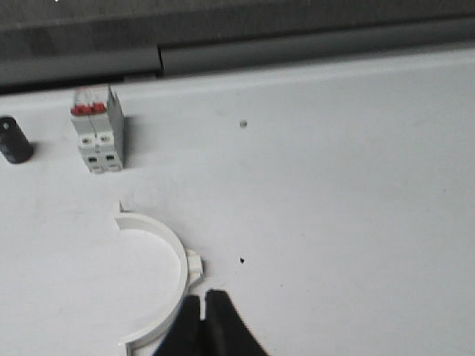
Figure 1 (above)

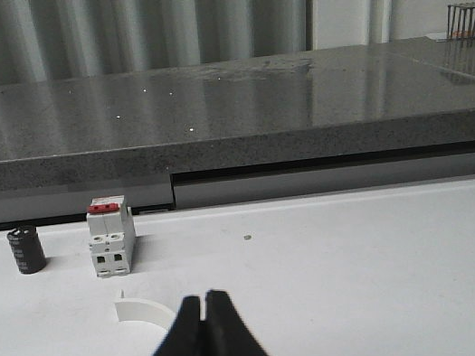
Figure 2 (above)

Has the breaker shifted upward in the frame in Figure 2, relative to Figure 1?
No
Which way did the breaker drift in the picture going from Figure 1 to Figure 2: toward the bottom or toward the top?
Toward the bottom
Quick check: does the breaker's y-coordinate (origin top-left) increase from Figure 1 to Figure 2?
Yes
